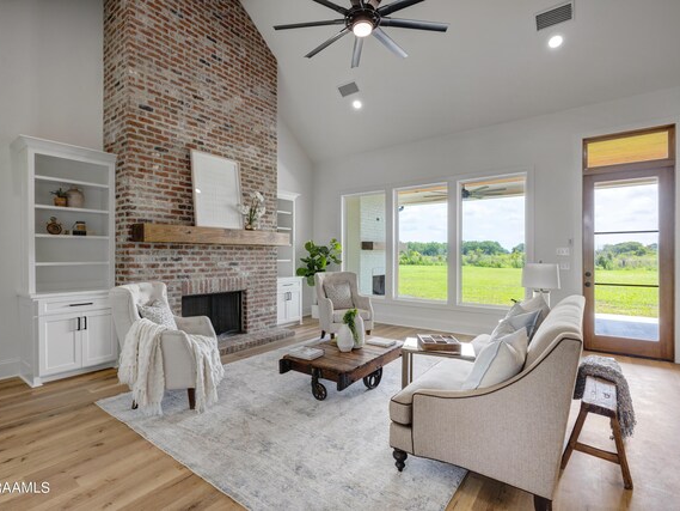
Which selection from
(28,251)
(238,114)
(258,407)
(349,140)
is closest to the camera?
(258,407)

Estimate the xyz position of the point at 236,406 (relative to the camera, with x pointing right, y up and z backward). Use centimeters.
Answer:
(-84, -121, -285)

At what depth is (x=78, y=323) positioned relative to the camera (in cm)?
348

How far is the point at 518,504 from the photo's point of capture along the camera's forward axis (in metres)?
1.83

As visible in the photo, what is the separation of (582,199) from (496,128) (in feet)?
4.90

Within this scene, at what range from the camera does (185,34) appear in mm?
4341

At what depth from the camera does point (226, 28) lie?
15.9 feet

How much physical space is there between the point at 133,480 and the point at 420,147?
5.54 meters

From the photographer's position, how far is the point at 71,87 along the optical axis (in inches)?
153

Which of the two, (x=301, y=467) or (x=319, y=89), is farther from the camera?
(x=319, y=89)

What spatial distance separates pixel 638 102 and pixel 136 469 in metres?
6.00

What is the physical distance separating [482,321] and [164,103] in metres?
5.10

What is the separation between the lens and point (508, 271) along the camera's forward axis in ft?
17.4

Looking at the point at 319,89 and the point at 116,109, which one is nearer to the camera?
the point at 116,109

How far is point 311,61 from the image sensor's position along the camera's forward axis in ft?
17.4

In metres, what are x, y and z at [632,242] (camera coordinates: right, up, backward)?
(3.48, 0.16, -4.43)

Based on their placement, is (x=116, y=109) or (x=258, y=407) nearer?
(x=258, y=407)

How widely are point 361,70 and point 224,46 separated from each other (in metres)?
1.91

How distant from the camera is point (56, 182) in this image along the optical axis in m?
3.75

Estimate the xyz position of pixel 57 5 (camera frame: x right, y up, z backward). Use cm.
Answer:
(-307, 271, -378)

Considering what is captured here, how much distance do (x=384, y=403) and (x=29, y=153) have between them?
3975 mm

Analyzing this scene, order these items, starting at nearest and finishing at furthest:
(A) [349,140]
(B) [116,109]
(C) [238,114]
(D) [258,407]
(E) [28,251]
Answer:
(D) [258,407]
(E) [28,251]
(B) [116,109]
(C) [238,114]
(A) [349,140]

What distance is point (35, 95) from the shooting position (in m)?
3.64
